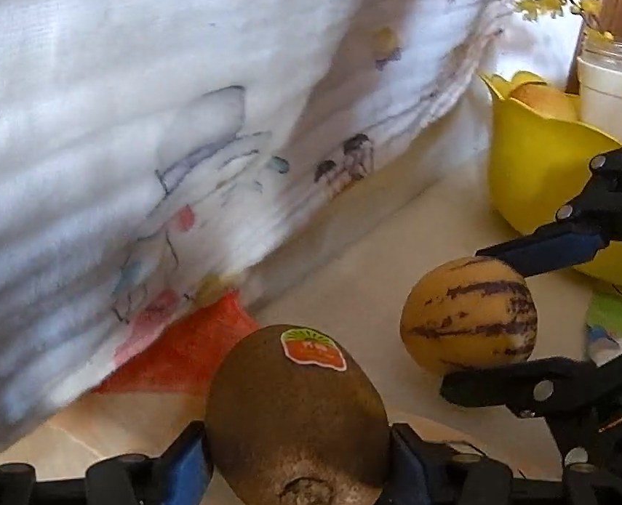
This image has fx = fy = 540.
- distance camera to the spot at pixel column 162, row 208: 103 mm
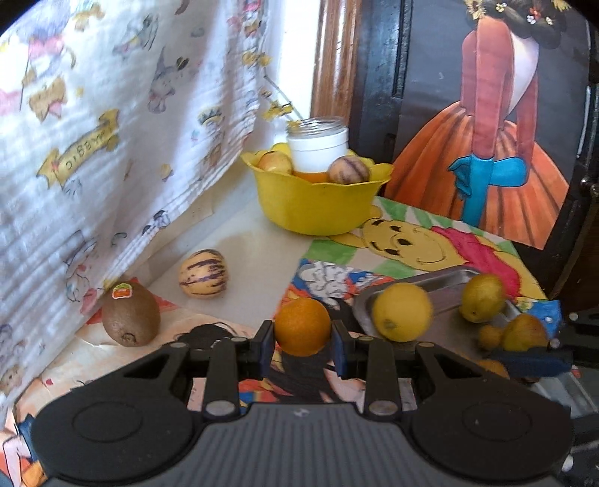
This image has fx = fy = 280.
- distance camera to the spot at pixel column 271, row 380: 203 mm
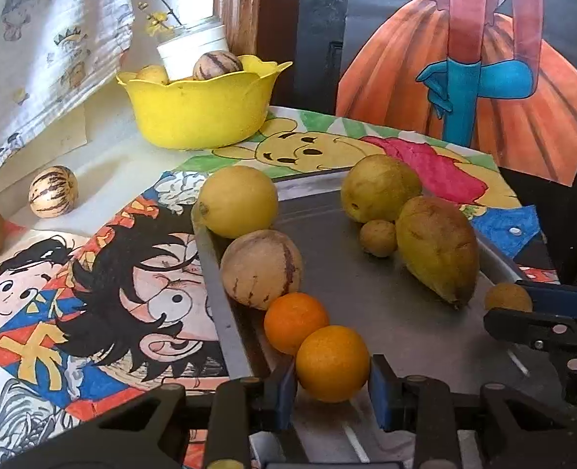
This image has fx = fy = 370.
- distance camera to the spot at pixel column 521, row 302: 170 mm
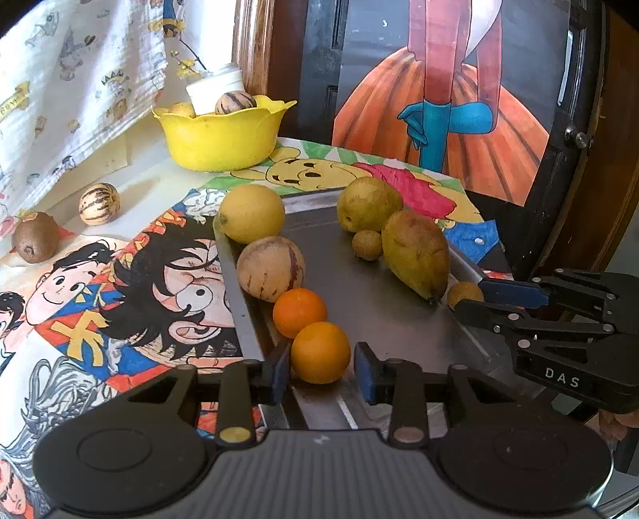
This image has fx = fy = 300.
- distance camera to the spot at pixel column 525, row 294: 176 mm
